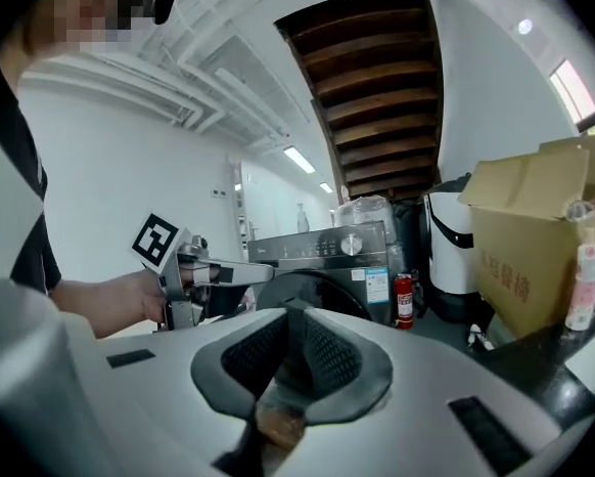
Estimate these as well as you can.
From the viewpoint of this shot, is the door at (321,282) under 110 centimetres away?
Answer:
Yes.
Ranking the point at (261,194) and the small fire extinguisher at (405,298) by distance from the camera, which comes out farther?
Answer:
The point at (261,194).
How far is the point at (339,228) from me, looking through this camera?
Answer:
48.0 centimetres.
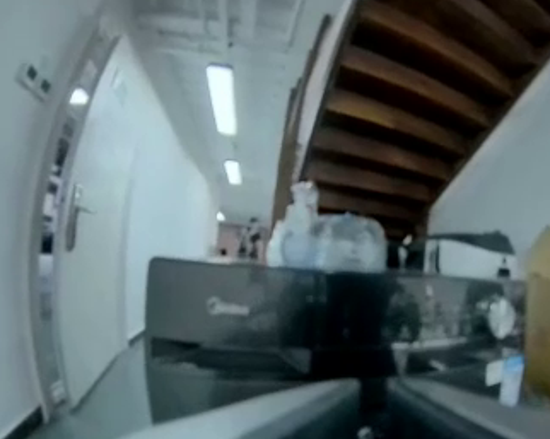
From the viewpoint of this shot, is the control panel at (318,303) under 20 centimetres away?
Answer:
No.
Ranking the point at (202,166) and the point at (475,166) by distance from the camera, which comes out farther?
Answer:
The point at (202,166).
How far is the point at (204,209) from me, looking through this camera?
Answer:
450.1 centimetres.
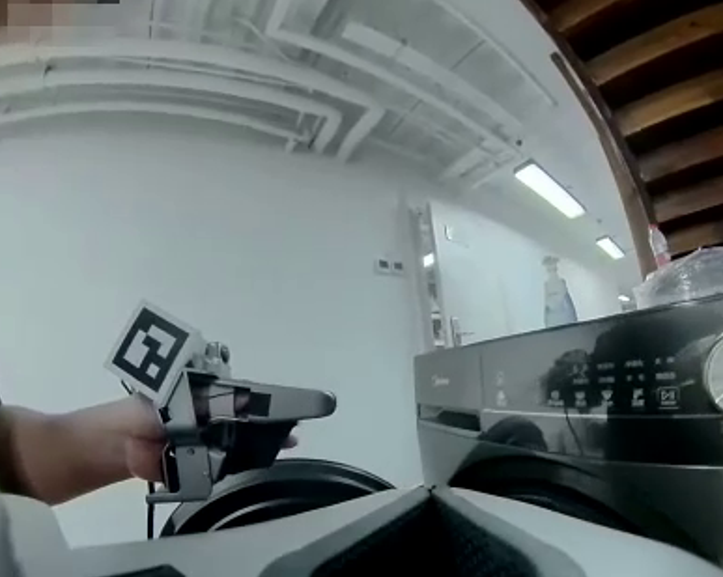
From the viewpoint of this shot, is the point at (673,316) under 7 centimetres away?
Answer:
No.
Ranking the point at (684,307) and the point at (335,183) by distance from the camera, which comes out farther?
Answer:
The point at (335,183).
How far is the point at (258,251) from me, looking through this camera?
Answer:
150.0 centimetres.
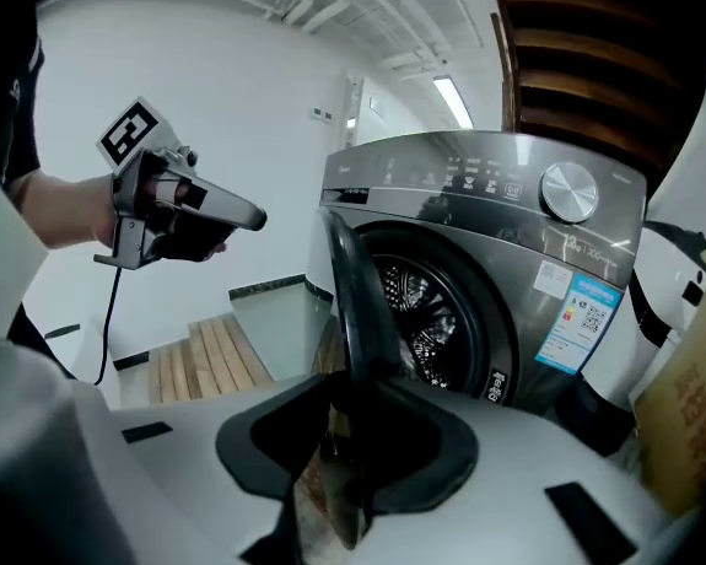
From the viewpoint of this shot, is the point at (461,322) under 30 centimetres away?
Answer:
Yes.
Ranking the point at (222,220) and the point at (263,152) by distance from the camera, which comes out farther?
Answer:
The point at (263,152).
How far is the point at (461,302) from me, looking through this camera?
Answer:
23.7 centimetres.
